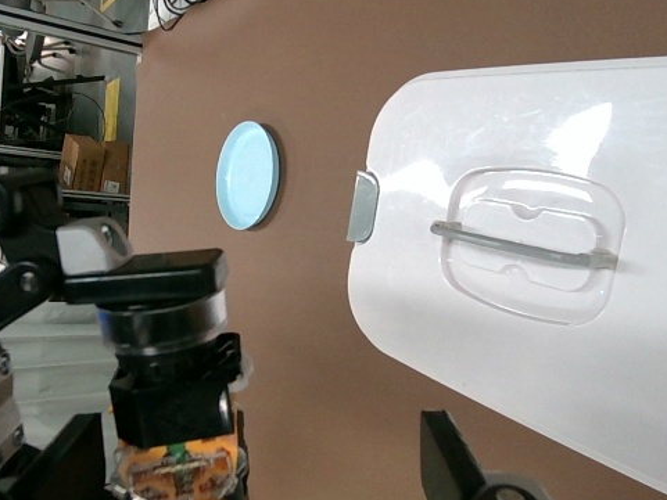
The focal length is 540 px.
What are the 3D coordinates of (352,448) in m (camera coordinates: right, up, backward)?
(0.025, -0.261, -0.723)

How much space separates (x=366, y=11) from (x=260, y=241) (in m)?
0.402

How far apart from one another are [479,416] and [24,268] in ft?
1.737

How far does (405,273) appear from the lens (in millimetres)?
465

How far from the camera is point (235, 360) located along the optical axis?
0.153m

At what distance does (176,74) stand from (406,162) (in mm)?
908

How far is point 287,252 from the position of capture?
847mm

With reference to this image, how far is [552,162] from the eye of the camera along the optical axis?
369 mm

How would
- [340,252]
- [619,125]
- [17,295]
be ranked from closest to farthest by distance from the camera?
[17,295], [619,125], [340,252]

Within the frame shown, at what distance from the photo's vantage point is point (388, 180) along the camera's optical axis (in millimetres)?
484

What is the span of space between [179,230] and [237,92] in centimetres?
35.0

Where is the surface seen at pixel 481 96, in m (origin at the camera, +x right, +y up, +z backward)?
(0.113, 0.118, -0.412)

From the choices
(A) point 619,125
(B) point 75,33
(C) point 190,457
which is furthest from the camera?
(B) point 75,33

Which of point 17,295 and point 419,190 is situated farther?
point 419,190

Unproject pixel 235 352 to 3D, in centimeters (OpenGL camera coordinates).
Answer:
(-2.8, -2.9, -15.4)

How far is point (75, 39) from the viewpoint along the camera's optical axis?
51.85 inches

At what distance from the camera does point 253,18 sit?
949mm

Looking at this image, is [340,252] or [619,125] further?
[340,252]

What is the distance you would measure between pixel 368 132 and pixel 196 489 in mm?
607

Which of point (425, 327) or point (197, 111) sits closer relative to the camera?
point (425, 327)

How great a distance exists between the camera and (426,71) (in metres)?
0.638

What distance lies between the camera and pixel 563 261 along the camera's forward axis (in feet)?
1.188

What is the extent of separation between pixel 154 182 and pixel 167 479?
1.223 meters
